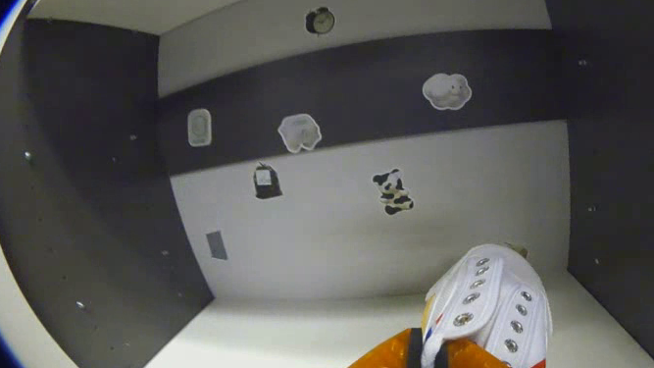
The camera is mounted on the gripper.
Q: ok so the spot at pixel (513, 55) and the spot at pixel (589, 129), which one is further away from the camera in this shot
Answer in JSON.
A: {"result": "spot at pixel (513, 55)"}
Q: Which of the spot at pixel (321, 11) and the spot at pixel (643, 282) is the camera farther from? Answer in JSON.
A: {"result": "spot at pixel (321, 11)"}
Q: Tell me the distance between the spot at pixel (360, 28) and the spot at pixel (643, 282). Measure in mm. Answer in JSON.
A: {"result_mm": 393}
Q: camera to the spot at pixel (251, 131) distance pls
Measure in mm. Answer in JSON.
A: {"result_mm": 360}
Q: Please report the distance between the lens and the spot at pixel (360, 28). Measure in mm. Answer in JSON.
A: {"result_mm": 307}
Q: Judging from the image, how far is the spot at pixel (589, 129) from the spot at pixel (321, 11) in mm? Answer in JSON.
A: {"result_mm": 323}
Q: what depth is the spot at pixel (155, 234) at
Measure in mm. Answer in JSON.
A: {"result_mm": 357}
